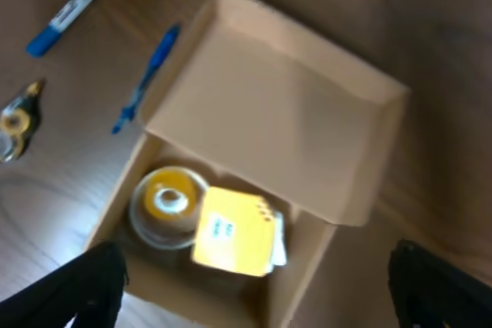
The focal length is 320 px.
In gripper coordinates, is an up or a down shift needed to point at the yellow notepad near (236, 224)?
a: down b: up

a: down

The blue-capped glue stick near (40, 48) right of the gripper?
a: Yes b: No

b: No

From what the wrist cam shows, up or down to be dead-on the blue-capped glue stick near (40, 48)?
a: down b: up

b: up

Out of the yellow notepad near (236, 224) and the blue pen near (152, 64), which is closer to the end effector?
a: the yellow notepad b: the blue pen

a: the yellow notepad

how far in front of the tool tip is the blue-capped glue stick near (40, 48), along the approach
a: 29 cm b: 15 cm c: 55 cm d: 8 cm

a: 29 cm

